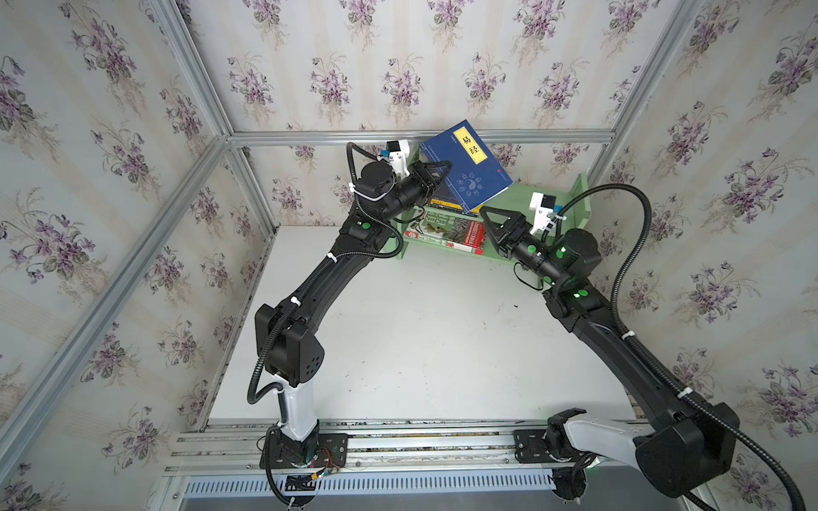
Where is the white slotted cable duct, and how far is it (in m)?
(436, 483), 0.707 m
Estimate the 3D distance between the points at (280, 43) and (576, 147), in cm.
95.9
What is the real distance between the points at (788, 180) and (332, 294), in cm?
85.5
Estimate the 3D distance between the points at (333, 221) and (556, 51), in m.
0.912
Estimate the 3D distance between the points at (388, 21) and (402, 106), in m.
0.215
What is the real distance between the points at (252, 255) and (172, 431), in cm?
57.0
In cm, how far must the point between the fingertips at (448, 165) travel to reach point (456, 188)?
5.7
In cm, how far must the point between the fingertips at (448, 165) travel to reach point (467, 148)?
6.1
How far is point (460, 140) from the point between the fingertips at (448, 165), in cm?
7.1
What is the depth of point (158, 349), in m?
0.717
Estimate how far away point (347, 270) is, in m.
0.543
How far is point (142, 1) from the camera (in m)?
0.679
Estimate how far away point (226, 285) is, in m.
0.979
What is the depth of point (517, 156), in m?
1.083
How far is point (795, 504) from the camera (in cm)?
33.9
